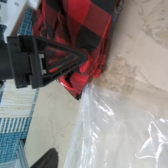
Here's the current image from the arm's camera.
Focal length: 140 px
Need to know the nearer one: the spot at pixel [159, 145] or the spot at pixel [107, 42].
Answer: spot at pixel [159, 145]
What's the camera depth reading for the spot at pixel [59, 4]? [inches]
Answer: 12.4
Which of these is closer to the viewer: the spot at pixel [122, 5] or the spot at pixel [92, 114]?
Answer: spot at pixel [122, 5]
